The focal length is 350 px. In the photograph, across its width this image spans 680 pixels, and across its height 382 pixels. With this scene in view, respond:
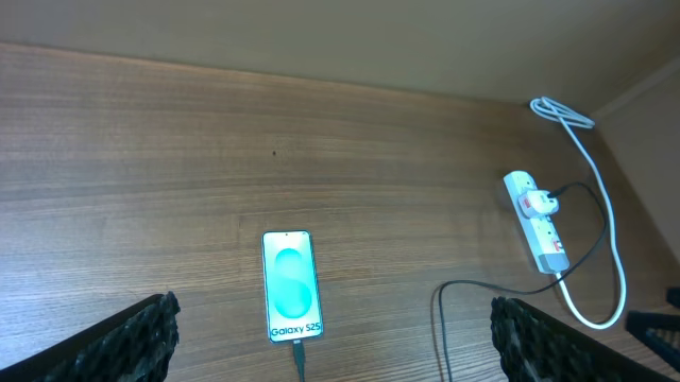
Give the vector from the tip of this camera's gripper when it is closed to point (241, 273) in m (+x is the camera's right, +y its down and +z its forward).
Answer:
(-0.130, 0.074, 0.360)

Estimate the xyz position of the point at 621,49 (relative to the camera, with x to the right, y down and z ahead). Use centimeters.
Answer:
(60.3, -30.7, 73.2)

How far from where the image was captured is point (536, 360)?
0.270ft

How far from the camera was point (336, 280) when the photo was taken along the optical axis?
492 mm

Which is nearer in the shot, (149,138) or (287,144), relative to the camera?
(149,138)

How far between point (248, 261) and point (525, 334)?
41.9 centimetres

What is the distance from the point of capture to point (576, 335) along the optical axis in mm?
71

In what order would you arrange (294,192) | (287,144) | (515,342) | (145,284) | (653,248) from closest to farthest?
(515,342), (145,284), (294,192), (287,144), (653,248)

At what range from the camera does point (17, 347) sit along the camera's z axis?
1.149ft

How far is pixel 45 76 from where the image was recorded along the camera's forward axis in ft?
1.609

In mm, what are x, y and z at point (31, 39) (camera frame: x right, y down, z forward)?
(-452, -223, 499)

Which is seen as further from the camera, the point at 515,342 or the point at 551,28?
the point at 551,28

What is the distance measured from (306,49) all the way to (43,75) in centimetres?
39.3

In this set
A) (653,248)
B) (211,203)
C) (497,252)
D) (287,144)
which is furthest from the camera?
(653,248)

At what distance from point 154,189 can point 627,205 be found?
998mm

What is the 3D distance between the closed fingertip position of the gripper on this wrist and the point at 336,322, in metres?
0.396

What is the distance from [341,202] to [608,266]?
0.574 meters

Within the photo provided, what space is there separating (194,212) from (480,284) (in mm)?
461

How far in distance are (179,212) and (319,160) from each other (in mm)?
230

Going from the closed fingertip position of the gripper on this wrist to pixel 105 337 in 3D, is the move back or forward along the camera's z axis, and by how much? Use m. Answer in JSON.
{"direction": "back", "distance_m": 0.025}

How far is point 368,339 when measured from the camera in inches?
18.44

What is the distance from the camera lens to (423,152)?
0.668 meters

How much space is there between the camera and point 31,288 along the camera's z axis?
1.232ft

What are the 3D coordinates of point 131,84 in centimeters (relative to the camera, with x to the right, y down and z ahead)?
(-32.5, -16.8, 53.0)

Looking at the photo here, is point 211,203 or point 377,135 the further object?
point 377,135

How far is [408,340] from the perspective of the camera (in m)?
0.486

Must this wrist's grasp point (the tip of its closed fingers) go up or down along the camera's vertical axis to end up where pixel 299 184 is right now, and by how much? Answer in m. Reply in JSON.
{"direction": "up", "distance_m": 0.046}
